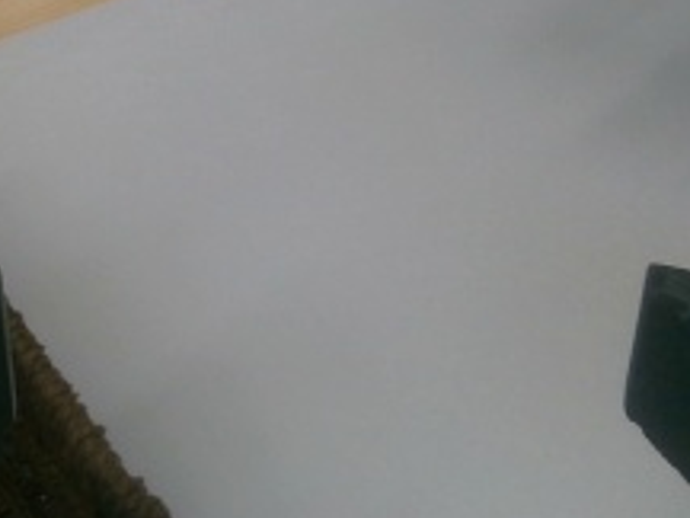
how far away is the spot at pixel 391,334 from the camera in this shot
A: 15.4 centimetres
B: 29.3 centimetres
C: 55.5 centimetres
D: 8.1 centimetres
B: 29.3 centimetres
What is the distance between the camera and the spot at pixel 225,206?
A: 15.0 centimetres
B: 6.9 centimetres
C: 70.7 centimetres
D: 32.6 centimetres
D: 32.6 centimetres
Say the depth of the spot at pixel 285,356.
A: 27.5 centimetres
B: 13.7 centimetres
A: 27.5 centimetres
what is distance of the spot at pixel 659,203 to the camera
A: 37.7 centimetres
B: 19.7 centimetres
A: 37.7 centimetres
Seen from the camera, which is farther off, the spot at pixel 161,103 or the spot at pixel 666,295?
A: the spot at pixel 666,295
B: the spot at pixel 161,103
B: the spot at pixel 161,103
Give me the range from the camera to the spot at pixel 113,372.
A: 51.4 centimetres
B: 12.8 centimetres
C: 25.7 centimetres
C: 25.7 centimetres
